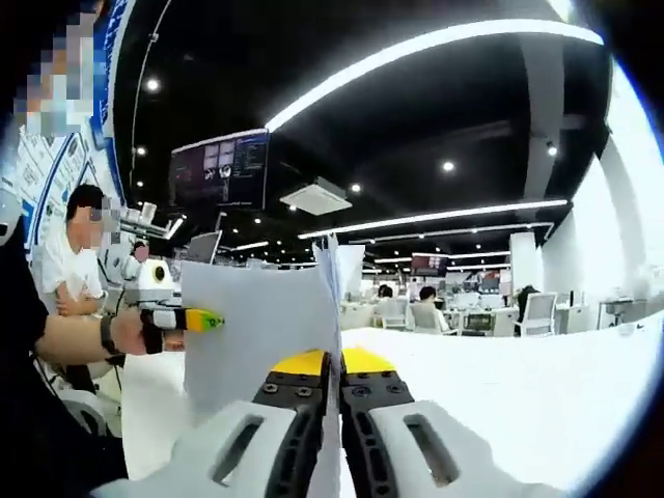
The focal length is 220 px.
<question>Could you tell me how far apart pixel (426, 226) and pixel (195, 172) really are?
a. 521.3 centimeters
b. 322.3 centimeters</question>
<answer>a. 521.3 centimeters</answer>
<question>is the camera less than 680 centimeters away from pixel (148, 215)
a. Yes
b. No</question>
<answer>a. Yes</answer>
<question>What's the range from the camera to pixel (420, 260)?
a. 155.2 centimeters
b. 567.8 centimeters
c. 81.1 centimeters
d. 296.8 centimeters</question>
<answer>d. 296.8 centimeters</answer>
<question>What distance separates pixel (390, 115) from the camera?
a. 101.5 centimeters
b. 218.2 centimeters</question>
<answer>b. 218.2 centimeters</answer>
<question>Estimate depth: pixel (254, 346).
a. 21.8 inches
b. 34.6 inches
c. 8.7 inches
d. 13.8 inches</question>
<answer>c. 8.7 inches</answer>
